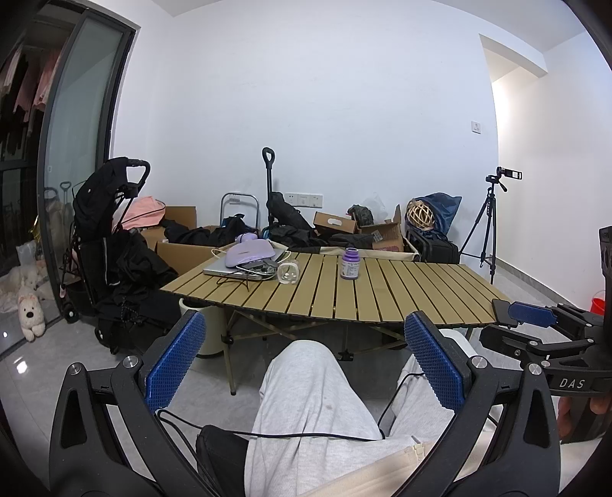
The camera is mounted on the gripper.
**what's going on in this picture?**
someone in light grey pants is sitting in a white-walled room in front of a slatted folding table with a few items on it, with bags and cardboard boxes piled behind it and black gripper arms with blue pads in the foreground.

**Please compare the purple bottle @ 350,264 and the black stroller @ 115,245 and say which is nearer to the camera.**
the purple bottle

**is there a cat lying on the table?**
no, there's no cat on the table.

**What is the direct line distance between the slatted wooden table @ 402,291 and the purple bottle @ 350,264? In inches, please. A rough figure will do. Don't use digits.**
eight inches

